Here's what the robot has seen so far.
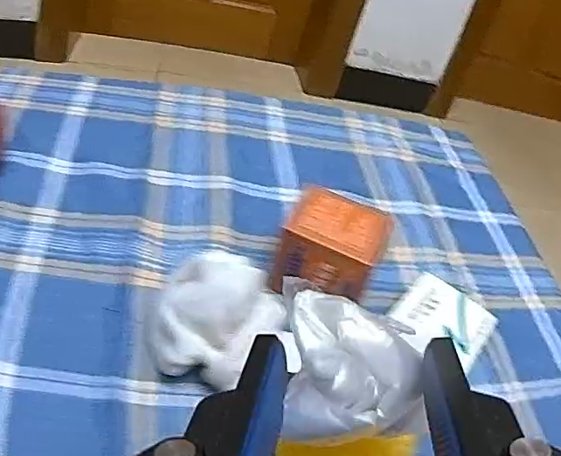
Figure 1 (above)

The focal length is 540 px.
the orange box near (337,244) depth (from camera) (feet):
0.8
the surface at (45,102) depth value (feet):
1.2
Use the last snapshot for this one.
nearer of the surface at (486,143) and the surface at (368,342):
surface at (368,342)
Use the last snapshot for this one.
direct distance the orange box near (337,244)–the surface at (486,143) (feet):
5.7
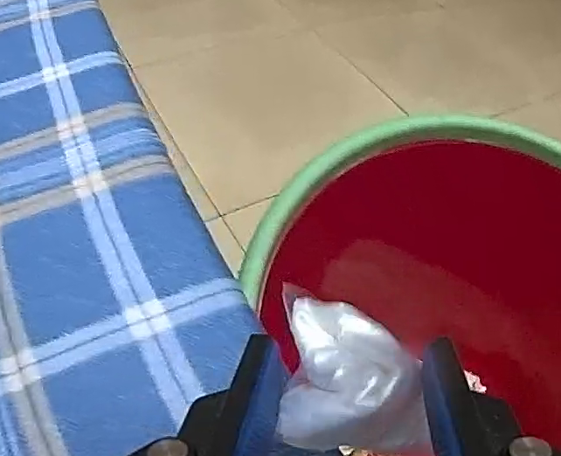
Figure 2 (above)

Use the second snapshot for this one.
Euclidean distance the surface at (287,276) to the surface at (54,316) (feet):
0.4
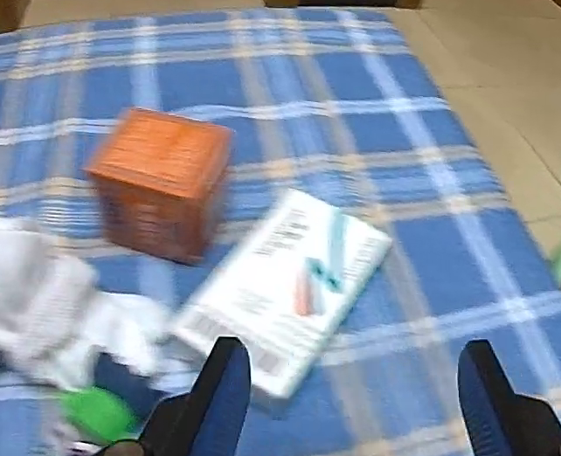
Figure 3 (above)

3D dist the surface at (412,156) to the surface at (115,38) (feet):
0.7
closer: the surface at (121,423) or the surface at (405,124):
surface at (121,423)
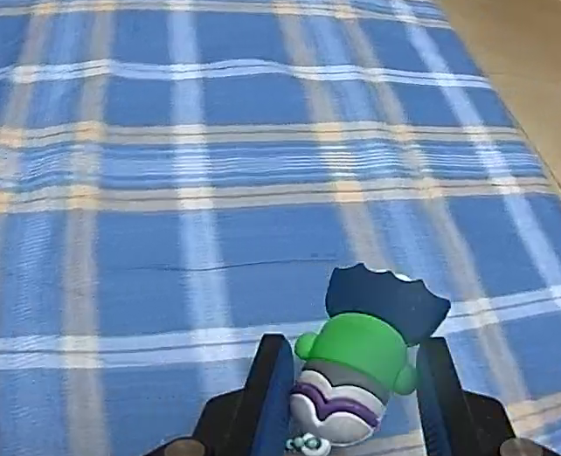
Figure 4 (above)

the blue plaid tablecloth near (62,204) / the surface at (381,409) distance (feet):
0.5
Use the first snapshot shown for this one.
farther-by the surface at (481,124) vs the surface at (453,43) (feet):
0.8
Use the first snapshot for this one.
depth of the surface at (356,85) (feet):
5.7
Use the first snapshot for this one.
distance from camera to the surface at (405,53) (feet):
5.5
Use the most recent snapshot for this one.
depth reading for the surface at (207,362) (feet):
0.6
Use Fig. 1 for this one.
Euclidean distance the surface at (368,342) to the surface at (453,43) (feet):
5.8
